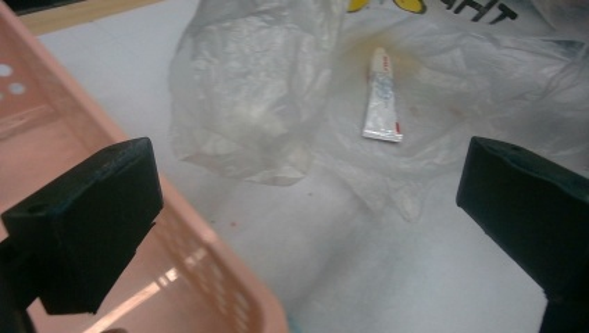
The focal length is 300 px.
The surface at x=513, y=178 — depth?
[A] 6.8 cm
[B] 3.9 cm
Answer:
A
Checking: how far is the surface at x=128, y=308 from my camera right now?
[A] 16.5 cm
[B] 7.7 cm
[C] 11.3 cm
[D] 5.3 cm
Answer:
A
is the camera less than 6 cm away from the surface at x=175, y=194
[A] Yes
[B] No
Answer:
B
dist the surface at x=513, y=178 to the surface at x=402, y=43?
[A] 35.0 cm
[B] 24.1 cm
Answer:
A
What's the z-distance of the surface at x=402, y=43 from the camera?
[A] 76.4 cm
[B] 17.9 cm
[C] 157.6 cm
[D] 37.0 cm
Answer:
D
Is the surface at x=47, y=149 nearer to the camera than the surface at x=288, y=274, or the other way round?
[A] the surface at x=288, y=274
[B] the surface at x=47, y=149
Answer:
A
